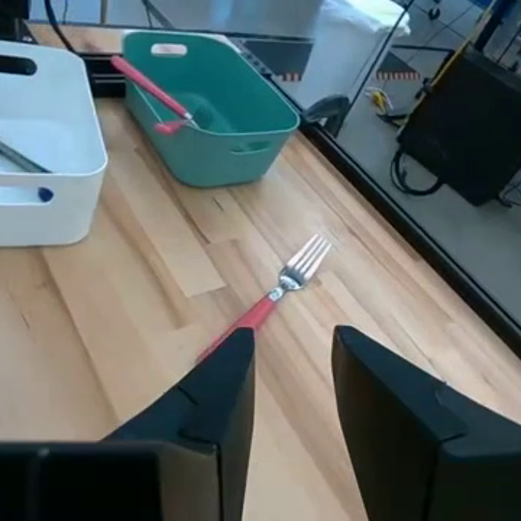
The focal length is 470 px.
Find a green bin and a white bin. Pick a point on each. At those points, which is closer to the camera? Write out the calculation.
Green bin: at (207, 107), depth ≈ 61.9 cm
White bin: at (5, 138), depth ≈ 45.9 cm
Comparison: 45.9 < 61.9
Closer to the camera: white bin
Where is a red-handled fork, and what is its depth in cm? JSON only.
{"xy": [265, 301], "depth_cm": 41.7}
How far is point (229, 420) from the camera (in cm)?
6.7
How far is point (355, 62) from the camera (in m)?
2.212
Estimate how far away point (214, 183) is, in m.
0.505
